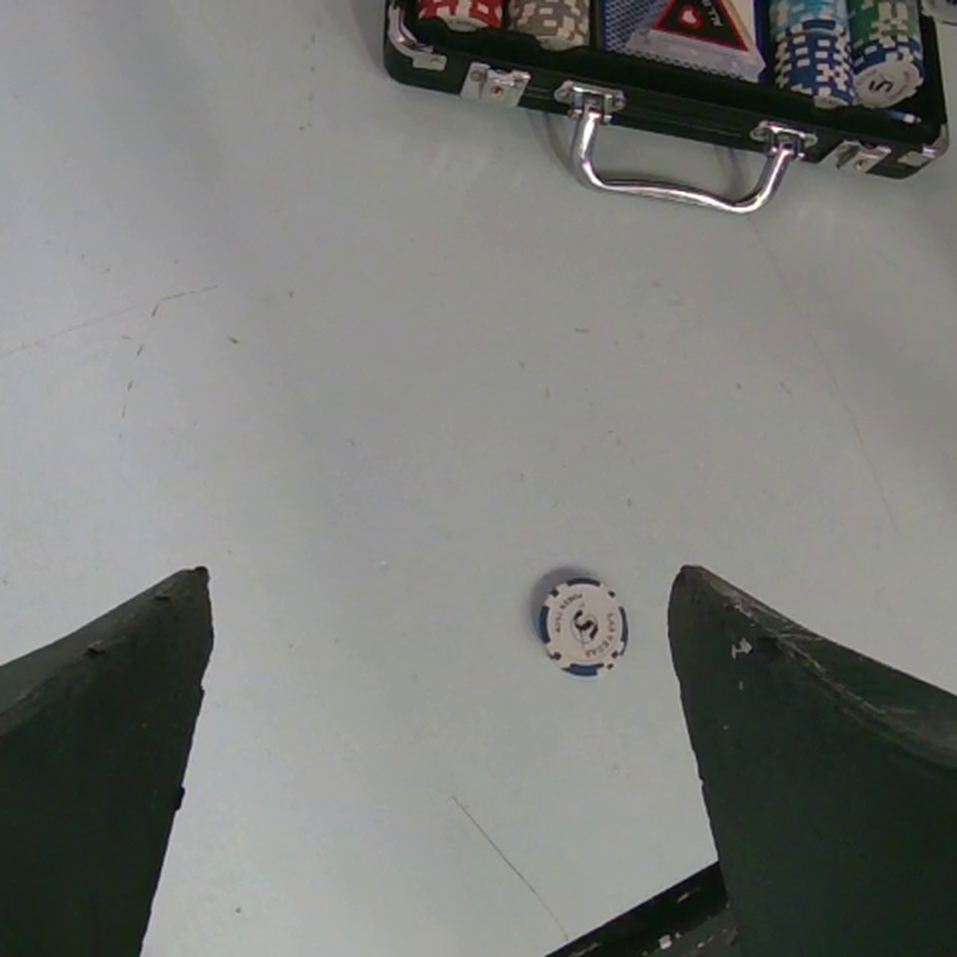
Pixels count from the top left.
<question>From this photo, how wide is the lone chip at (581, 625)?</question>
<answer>3.8 cm.</answer>
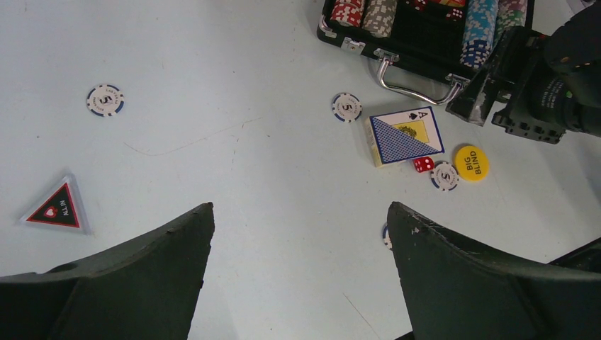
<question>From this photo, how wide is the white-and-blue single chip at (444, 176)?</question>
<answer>3.8 cm.</answer>
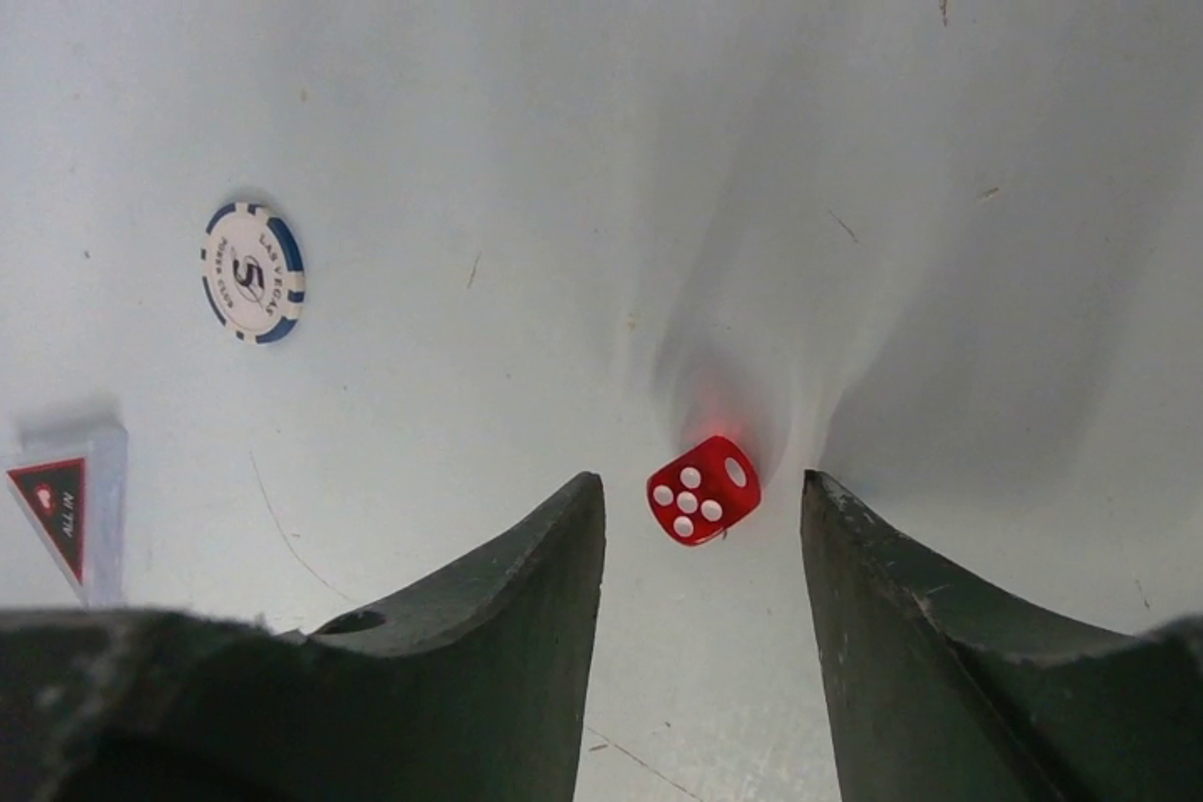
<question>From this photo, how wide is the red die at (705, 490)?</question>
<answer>2.5 cm.</answer>
